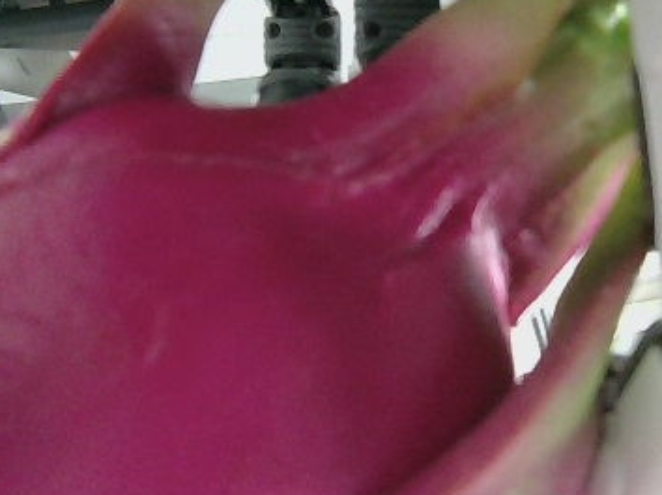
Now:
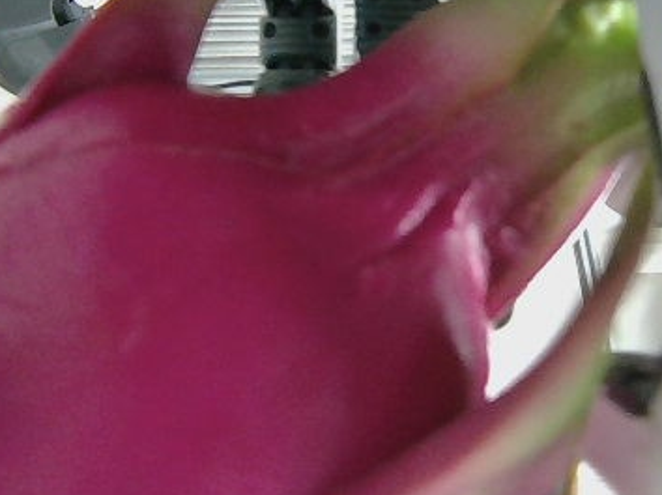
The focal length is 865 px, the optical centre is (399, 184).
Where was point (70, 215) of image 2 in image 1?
moved
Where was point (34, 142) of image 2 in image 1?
moved
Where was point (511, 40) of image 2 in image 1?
moved
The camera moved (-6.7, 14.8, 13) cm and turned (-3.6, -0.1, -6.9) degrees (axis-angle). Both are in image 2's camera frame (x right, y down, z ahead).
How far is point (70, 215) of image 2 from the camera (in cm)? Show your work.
In image 1: it moved, so can't triangulate
Depth ≈ 9.7 cm
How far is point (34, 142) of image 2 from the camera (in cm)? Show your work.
In image 1: it moved, so can't triangulate
Depth ≈ 10.2 cm
